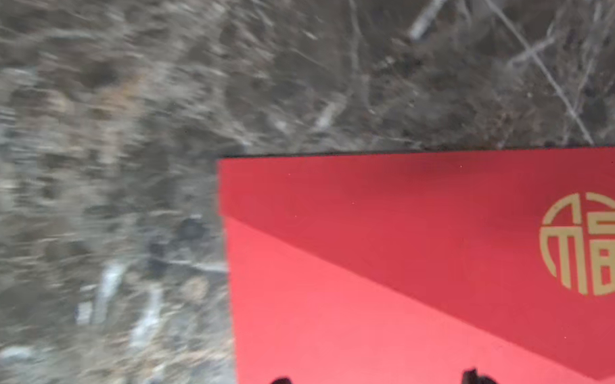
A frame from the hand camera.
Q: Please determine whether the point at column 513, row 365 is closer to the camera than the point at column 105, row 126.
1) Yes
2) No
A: 1) Yes
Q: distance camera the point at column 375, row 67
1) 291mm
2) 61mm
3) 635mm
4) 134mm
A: 4) 134mm
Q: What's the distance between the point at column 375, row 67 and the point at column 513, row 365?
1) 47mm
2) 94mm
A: 2) 94mm
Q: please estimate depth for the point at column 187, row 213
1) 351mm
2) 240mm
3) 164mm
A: 3) 164mm
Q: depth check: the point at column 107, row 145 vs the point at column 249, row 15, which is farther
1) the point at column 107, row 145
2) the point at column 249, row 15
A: 1) the point at column 107, row 145
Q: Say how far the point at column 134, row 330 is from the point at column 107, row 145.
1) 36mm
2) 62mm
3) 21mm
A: 2) 62mm
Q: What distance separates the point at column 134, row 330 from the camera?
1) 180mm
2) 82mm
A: 1) 180mm
